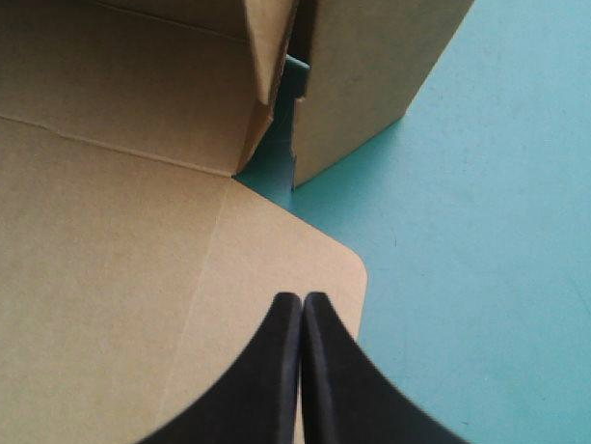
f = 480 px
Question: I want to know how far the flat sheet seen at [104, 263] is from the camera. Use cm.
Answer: 28.7 cm

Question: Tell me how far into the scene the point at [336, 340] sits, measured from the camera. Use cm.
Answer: 9.4 cm

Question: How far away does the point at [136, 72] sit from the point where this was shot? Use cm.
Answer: 32.4 cm

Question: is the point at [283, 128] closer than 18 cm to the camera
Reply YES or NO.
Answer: NO

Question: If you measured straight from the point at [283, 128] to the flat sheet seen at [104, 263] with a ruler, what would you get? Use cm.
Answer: 14.0 cm

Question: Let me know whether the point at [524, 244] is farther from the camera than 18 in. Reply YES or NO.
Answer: NO

